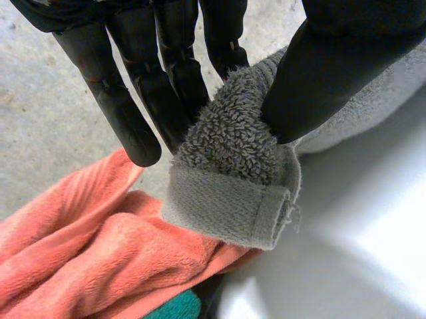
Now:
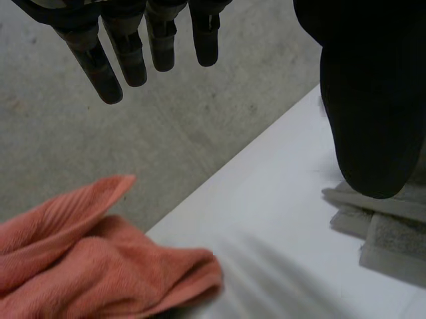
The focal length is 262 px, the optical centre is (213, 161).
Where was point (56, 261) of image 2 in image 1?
[85, 244]
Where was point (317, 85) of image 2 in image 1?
hidden
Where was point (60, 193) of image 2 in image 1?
hidden
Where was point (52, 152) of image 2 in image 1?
[58, 144]
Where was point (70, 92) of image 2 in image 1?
[63, 78]
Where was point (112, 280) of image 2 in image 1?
[151, 252]
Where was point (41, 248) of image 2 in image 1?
[67, 232]
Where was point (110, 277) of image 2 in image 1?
[148, 249]
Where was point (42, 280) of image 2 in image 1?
[76, 263]
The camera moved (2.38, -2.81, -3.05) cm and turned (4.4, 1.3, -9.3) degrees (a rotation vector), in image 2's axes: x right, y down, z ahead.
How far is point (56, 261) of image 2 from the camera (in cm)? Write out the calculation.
Same point in image 1: (85, 244)
Lens distortion: small
Without the rotation = (85, 244) rotated by (-4.4, -1.3, 9.3) degrees = (60, 244)
Parallax in y = 244 − 261 = -17 px
Pixels from centre = 244 − 161 = 83 px
Depth = (focal length × move down − pixels from centre × move ahead) / parallax = (262 × (-2.81) − 83 × (-3.05)) / (-17) = (-736.22 − (-253.15)) / (-17) = -483.07 / (-17) = 28.4 cm
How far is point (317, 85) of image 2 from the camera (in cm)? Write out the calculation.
Same point in image 1: hidden, so can't triangulate
Depth ≈ 80.7 cm
